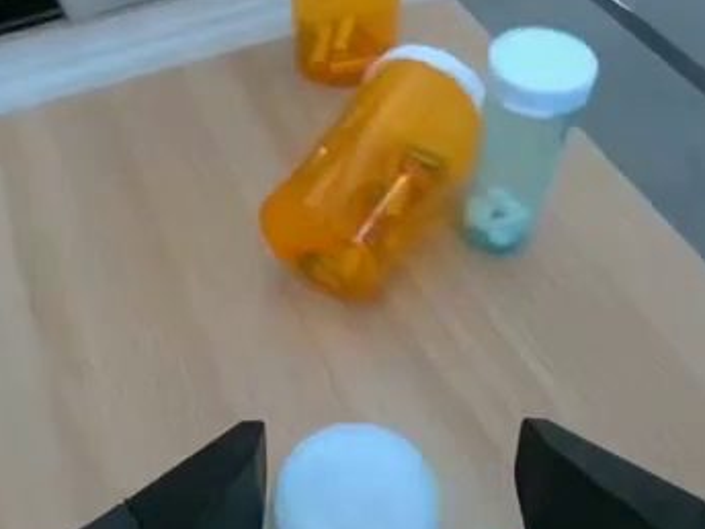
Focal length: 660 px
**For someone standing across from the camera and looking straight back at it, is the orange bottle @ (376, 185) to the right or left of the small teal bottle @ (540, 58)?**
right

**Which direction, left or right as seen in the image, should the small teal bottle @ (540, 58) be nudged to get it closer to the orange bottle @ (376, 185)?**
left

